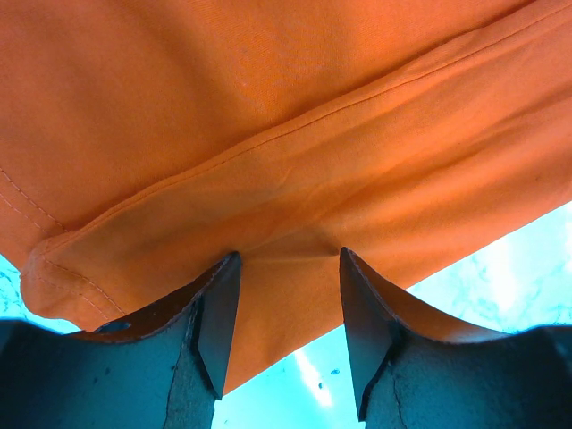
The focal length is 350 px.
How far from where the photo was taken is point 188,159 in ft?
0.429

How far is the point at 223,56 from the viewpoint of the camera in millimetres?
119

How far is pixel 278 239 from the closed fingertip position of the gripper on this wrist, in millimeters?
10

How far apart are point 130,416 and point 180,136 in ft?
0.308

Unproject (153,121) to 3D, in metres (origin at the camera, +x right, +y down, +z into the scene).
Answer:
(-0.048, -0.033, 0.122)

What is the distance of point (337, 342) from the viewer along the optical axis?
18.7 cm

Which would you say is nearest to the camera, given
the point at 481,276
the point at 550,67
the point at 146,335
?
the point at 146,335

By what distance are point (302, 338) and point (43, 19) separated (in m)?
0.161

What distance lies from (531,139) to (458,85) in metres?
0.050

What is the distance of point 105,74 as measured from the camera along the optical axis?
11.4 cm

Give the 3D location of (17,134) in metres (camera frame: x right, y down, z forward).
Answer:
(-0.092, -0.027, 0.116)

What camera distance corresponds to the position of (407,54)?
134 mm

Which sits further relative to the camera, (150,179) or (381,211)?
(381,211)

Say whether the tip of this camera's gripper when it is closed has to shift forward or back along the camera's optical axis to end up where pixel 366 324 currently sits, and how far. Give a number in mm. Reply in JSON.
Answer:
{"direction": "back", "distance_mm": 54}

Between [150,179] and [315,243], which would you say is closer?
[150,179]

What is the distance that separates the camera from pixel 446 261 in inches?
6.98

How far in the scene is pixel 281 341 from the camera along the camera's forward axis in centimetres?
17.2

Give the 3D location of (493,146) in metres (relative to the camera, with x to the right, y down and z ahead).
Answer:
(0.092, -0.032, 0.158)

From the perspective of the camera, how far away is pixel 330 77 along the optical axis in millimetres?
130

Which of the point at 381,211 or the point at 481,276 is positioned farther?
the point at 481,276

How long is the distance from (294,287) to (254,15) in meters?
0.111

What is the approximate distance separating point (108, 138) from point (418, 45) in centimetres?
12.0

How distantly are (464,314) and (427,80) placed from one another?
0.136 meters

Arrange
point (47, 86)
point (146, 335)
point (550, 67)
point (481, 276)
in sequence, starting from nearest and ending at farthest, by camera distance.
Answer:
point (146, 335) → point (47, 86) → point (550, 67) → point (481, 276)

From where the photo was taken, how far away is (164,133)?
125mm

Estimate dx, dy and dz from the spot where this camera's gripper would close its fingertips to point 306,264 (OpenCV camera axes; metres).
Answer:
(0.009, 0.003, 0.011)

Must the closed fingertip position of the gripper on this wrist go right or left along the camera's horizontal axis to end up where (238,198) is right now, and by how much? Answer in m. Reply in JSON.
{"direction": "left", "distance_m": 0.019}
